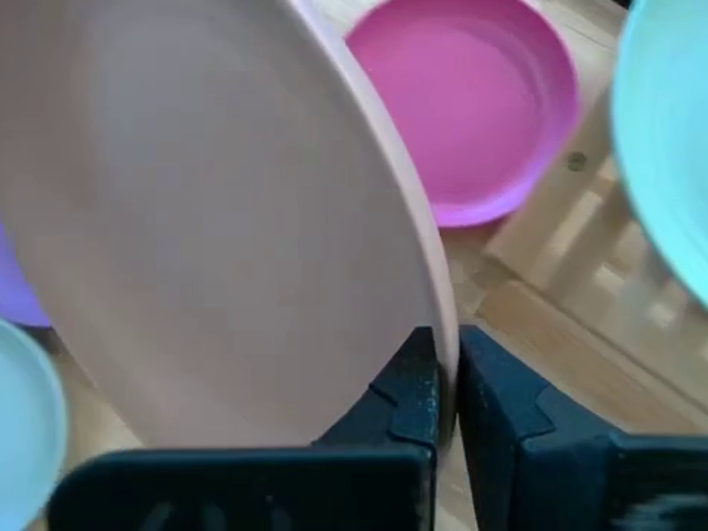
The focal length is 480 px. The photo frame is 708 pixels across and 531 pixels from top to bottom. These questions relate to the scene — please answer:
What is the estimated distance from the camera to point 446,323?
0.088 meters

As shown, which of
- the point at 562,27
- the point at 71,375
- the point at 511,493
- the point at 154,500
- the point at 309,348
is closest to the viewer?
the point at 154,500

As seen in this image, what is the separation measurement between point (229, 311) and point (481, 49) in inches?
12.62

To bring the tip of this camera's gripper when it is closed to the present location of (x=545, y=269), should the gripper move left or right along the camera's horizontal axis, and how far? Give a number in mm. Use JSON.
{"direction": "right", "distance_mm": 61}

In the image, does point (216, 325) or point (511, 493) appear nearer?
point (511, 493)

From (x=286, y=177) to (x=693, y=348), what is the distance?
0.583 feet

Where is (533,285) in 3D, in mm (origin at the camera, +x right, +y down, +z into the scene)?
(78, 9, 200)

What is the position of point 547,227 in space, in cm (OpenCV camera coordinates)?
(8.5, -1.6, 20.0)

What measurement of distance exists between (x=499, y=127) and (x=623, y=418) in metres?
0.243

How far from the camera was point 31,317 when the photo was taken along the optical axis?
1.339ft

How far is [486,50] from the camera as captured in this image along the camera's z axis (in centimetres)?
37.8

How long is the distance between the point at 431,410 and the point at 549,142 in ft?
1.098

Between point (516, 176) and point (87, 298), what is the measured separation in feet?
0.961

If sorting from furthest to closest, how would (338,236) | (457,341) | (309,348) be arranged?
(309,348) → (338,236) → (457,341)

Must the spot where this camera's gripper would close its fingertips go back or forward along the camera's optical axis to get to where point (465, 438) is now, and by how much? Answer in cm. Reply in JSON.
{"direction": "back", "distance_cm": 1.9}

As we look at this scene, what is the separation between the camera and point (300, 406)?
0.152 metres

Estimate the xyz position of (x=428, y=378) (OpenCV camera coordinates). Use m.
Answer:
(0.012, 0.018, 0.077)

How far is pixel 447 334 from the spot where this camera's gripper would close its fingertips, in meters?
0.021

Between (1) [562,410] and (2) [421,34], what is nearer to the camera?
(1) [562,410]

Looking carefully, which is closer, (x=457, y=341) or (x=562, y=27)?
(x=457, y=341)

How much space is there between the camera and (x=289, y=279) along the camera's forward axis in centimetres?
14.5

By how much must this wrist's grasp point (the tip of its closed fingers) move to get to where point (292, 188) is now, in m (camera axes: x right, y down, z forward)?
(-0.038, -0.040, 0.024)

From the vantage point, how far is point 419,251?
0.088 metres

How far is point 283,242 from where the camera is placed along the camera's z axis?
14.2 centimetres

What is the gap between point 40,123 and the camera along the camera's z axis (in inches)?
6.67

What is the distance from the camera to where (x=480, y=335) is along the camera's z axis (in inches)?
3.83
